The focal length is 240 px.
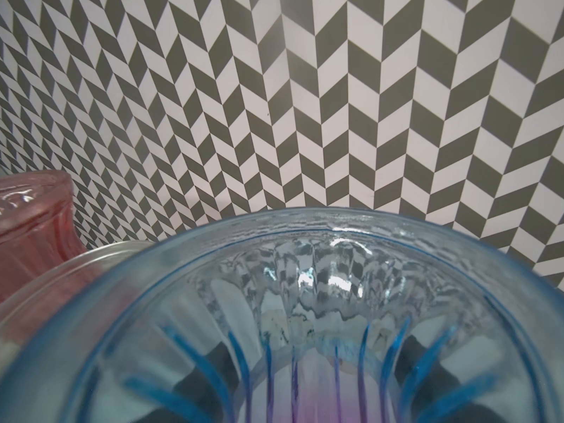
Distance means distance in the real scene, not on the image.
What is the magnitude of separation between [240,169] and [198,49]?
0.113 metres

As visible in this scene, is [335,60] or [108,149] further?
[108,149]

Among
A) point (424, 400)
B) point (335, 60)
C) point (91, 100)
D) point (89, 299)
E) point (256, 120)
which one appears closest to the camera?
point (424, 400)

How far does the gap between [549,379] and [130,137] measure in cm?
39.3

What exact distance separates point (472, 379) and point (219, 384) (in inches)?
3.09

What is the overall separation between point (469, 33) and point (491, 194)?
0.403 ft

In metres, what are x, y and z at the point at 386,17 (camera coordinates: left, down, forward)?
(-0.077, -0.133, 0.173)

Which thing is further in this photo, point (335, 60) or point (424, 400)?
point (335, 60)

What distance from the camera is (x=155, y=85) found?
267mm

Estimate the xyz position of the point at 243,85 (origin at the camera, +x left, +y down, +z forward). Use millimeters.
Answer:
(36, -113, 233)

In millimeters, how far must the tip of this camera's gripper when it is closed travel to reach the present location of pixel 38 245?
147

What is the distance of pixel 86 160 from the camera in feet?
1.219

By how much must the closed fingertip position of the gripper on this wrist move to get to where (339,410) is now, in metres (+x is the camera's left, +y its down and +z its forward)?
(-0.009, -0.006, -0.036)

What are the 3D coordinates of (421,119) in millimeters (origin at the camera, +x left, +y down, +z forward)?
(-118, -72, 194)

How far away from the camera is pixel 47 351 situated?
0.231ft

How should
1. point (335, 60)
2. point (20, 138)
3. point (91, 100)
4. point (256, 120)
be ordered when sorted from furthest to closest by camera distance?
point (20, 138)
point (91, 100)
point (256, 120)
point (335, 60)

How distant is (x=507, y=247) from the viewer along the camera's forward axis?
0.216 meters

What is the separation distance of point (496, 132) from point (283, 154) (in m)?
0.183

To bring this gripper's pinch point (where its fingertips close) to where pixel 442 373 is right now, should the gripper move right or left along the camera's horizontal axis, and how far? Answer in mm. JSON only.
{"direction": "right", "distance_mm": 42}

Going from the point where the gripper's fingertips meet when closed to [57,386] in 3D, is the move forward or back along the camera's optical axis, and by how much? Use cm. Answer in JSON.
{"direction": "back", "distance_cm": 2.8}

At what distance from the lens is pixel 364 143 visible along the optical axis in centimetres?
22.0

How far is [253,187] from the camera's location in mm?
286

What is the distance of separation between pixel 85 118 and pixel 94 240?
0.836ft

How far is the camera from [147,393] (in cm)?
7.2

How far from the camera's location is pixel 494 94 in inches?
6.70

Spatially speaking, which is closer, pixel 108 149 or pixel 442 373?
pixel 442 373

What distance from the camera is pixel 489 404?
0.057 meters
